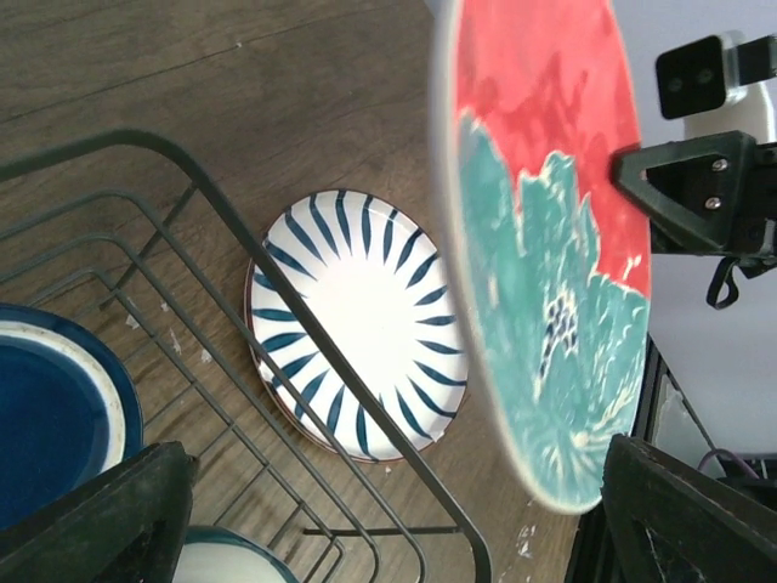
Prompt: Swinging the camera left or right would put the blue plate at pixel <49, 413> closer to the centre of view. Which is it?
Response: left

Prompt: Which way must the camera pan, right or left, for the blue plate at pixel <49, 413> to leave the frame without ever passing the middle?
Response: right

